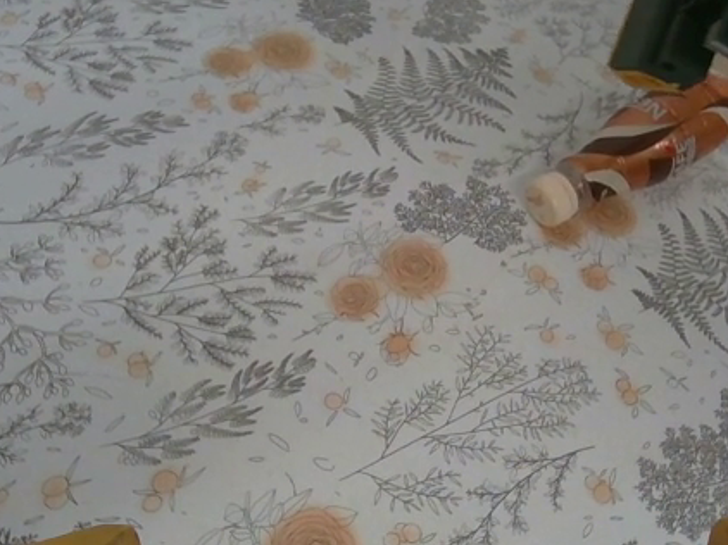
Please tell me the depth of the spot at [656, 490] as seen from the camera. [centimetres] 35.1
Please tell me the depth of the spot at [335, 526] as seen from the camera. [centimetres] 32.1
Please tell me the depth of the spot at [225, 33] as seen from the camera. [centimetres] 49.1
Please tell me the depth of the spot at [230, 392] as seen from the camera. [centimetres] 35.1
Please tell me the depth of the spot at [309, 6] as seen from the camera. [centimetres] 52.1
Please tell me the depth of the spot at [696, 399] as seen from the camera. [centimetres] 38.4
